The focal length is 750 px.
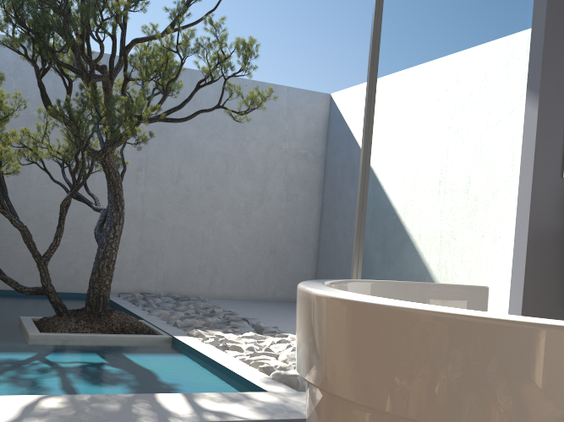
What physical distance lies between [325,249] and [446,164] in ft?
19.8

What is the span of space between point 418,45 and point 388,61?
18 cm

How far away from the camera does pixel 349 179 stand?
29.9 feet

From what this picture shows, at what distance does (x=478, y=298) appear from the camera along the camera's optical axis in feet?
5.28

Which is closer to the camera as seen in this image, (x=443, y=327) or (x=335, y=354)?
(x=443, y=327)

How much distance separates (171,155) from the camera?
9054 mm

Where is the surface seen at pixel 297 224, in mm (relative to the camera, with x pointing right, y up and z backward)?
(199, -181, -9660)

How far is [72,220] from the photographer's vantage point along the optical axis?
28.3ft

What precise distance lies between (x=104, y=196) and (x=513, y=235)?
596 cm

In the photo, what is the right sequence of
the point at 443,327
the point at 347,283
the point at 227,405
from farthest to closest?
1. the point at 227,405
2. the point at 347,283
3. the point at 443,327

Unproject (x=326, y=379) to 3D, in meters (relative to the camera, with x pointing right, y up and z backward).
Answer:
(0.06, -0.23, -1.00)

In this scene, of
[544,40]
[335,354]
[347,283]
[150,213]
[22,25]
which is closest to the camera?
[335,354]

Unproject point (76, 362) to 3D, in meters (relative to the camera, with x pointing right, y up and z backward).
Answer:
(-1.23, -0.91, -4.54)

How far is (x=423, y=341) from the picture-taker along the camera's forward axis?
857 mm

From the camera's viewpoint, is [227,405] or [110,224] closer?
[227,405]

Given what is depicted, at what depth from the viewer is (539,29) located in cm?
370

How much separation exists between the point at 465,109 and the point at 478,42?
34 cm

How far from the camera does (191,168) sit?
9141 mm

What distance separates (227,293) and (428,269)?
19.6 feet

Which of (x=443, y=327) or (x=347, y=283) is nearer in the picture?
(x=443, y=327)

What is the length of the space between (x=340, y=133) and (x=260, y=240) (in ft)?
5.53

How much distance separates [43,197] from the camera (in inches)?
335

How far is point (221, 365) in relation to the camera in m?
4.56
